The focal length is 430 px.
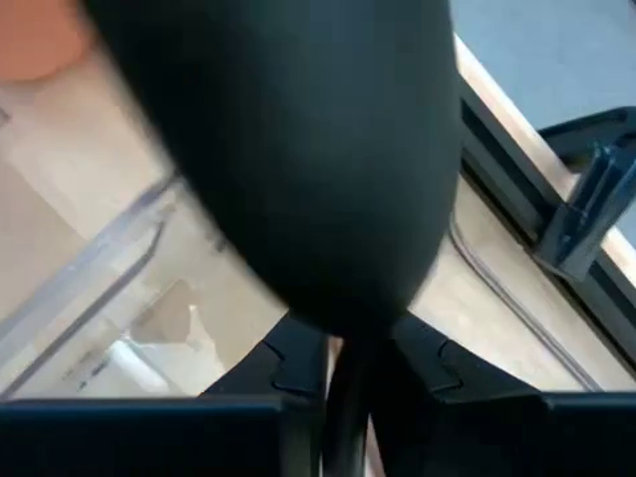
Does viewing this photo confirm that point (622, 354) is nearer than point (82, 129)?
No

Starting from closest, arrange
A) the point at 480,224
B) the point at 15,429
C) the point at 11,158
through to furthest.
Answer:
the point at 15,429 < the point at 11,158 < the point at 480,224

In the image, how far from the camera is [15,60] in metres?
0.14

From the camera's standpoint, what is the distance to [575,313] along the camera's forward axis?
21.2cm

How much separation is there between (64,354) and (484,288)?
0.608ft

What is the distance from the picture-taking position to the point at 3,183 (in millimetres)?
168

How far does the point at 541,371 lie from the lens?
20.8 cm

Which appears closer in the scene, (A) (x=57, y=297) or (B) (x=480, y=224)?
(A) (x=57, y=297)

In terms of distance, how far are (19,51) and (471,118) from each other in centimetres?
17.0

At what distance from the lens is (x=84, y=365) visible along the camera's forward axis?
6.86 inches

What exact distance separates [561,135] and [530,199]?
44 millimetres

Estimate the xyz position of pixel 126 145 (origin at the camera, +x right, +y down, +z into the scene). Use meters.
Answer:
(-0.079, -0.039, 0.176)

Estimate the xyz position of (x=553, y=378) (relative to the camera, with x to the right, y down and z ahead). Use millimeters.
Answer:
(113, 67, 209)

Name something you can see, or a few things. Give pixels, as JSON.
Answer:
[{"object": "black spoon", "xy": [310, 158]}]

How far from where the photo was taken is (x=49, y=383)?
172 millimetres

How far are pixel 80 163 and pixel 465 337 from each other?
18.5 cm

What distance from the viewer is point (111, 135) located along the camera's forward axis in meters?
0.17

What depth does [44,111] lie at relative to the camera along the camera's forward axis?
170 mm
